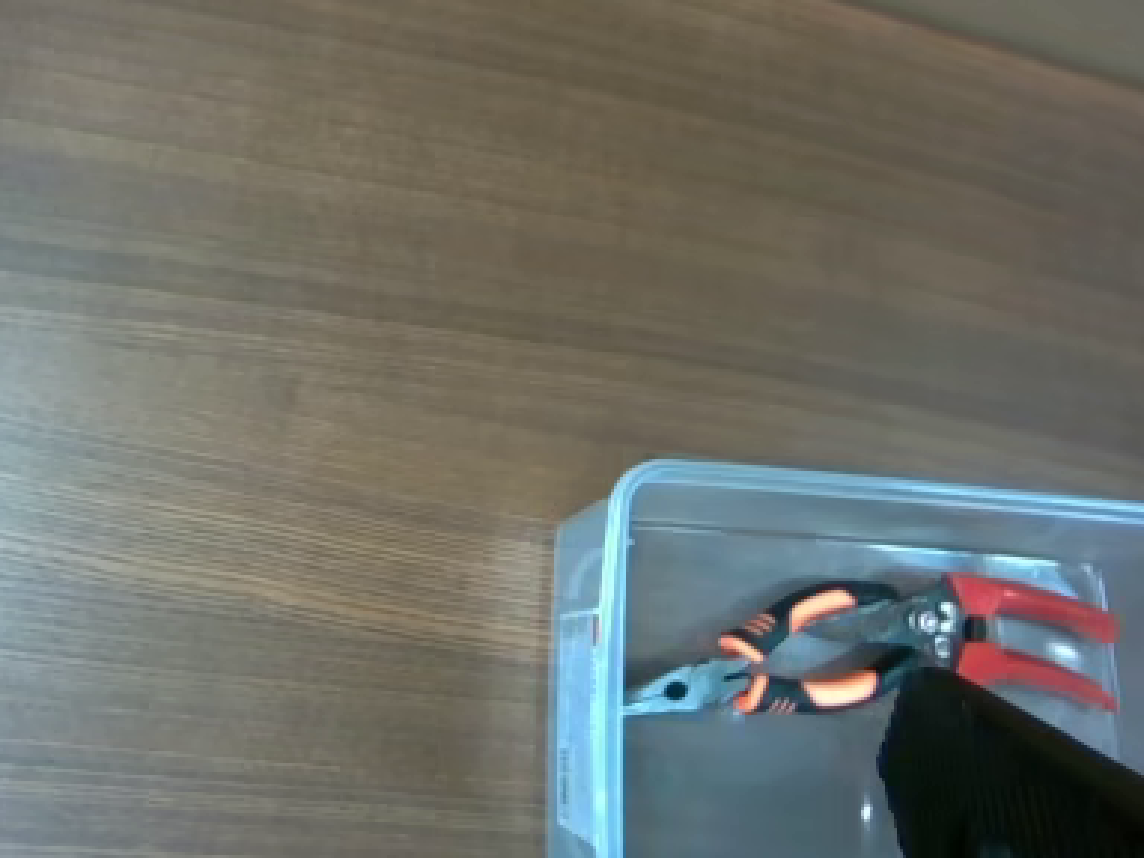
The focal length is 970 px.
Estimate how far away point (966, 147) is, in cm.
53.3
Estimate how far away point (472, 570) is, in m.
0.421
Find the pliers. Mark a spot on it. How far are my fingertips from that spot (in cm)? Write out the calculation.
Where the fingertips would meet: at (430, 714), depth: about 9.5 cm
Pliers: at (928, 627), depth: about 43.5 cm
Ahead = object depth - fingertip depth = 43.5 - 9.5 = 34.0 cm
Right of the fingertips: about 22.2 cm
Down from the fingertips: about 8.2 cm
Distance = sqrt(ahead^2 + right^2 + down^2) = sqrt(34.0^2 + 22.2^2 + 8.2^2) = 41.4 cm
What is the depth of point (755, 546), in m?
0.450
